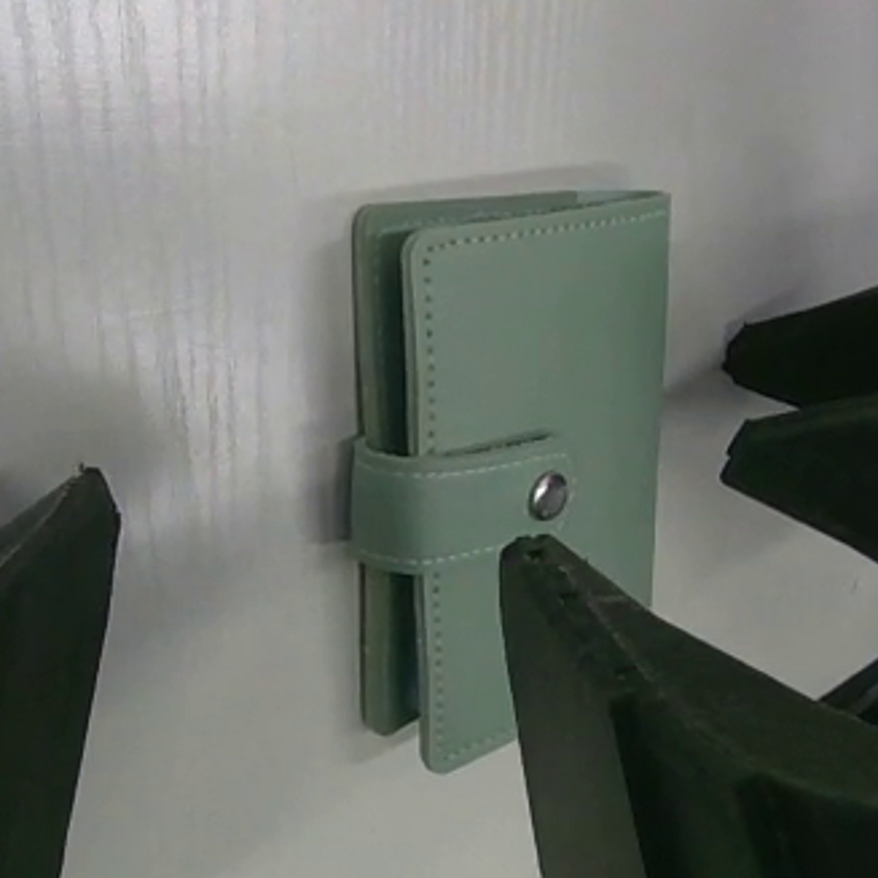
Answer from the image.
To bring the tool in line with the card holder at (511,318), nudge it right.
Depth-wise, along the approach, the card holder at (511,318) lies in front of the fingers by 0.054 m.
